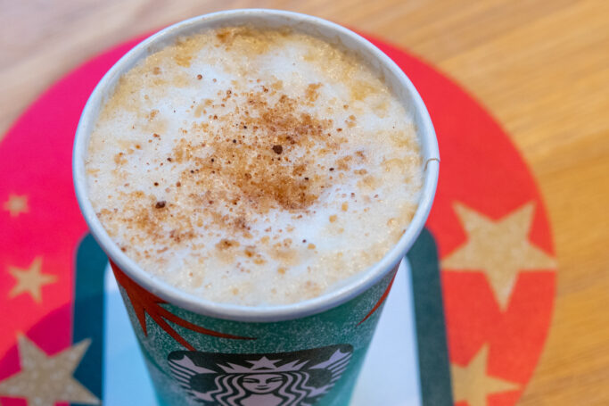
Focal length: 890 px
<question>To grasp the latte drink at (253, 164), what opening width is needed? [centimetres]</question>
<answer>8.8 centimetres.</answer>
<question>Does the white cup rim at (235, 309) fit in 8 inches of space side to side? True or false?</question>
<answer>True.</answer>
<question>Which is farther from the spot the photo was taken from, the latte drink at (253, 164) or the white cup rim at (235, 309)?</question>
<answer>The latte drink.</answer>
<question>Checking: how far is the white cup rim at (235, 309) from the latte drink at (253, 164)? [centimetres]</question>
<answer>4.7 centimetres.</answer>
